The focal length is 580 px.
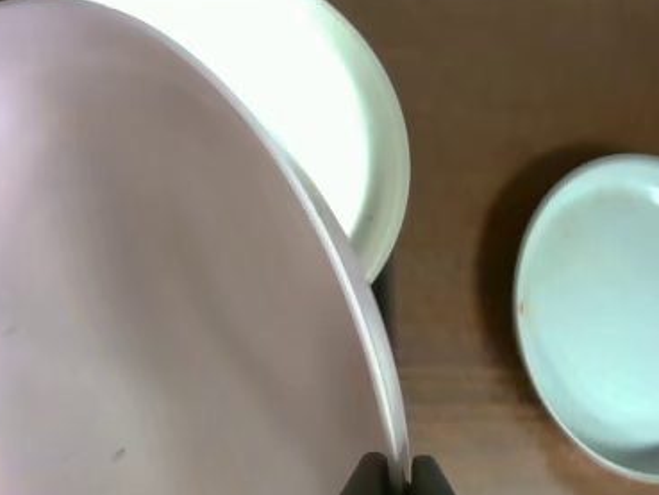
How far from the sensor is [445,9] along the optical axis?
0.35 m

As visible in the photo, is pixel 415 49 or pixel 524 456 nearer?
pixel 524 456

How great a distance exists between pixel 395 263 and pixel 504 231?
0.07 metres

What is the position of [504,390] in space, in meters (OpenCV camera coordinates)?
(0.095, 0.078, 0.303)

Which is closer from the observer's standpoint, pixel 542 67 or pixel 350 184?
pixel 350 184

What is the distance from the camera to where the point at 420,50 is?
34.3 centimetres

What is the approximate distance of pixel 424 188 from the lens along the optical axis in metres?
0.32

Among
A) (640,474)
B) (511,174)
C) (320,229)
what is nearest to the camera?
(320,229)

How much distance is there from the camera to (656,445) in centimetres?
30.4

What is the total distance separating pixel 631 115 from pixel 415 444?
0.25m

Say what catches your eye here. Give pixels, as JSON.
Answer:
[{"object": "tilted plate", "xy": [100, 311]}]

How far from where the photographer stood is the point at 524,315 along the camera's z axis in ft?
0.97

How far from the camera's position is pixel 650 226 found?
0.34m

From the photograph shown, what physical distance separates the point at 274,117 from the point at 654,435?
0.27m

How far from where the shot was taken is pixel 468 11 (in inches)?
14.00

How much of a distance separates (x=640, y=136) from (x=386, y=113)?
0.18 meters

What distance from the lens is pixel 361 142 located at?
0.30 metres

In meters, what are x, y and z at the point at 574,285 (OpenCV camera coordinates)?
(0.140, 0.021, 0.316)
